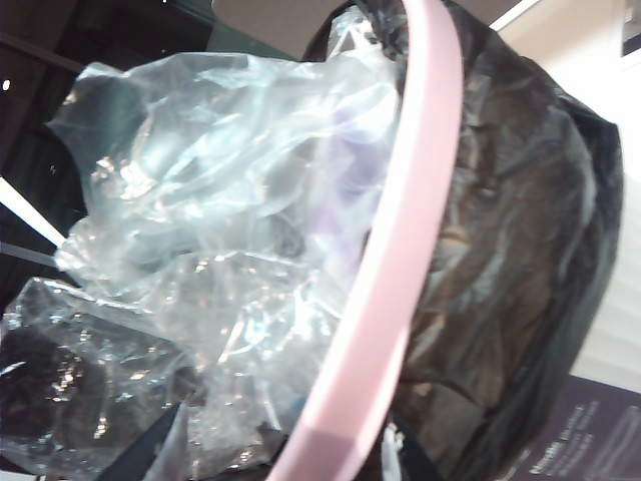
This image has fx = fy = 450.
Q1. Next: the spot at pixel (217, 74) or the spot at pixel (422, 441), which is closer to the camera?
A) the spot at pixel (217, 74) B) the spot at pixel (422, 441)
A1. B

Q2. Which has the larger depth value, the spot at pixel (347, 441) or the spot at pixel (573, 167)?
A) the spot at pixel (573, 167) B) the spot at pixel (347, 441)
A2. A

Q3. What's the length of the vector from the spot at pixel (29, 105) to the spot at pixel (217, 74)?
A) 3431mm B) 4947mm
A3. A

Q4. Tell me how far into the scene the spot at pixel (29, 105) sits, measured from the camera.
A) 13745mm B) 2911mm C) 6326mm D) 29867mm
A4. B

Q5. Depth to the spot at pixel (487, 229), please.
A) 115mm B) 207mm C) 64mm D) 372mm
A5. A

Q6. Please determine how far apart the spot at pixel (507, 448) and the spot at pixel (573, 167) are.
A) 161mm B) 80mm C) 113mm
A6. B

